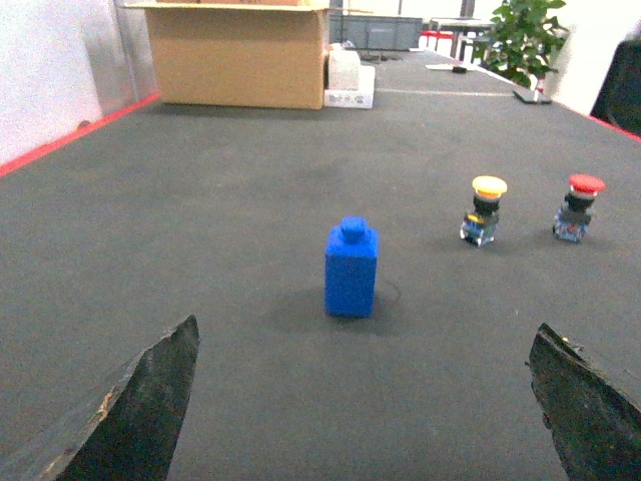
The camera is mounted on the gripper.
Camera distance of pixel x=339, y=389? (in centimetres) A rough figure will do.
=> Somewhere near 32 cm.
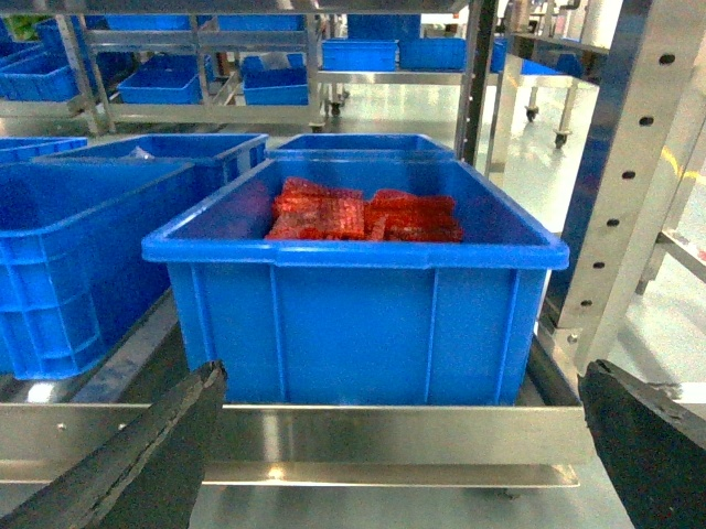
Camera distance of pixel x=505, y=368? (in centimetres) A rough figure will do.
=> Somewhere near 40 cm.
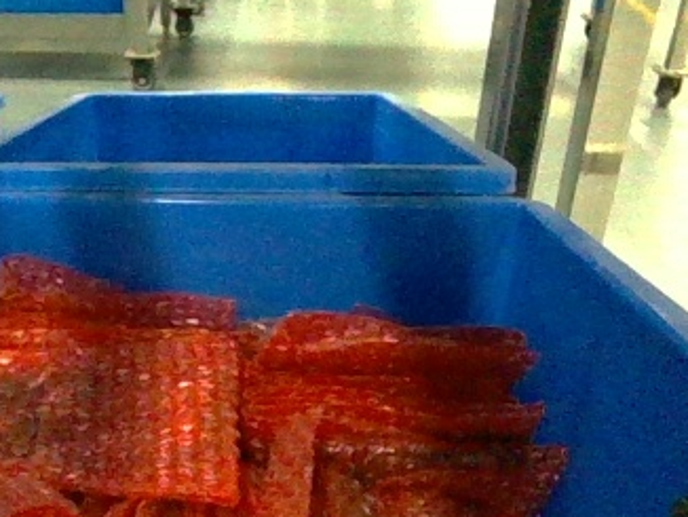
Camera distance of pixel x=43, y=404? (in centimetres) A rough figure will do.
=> Somewhere near 38 cm.
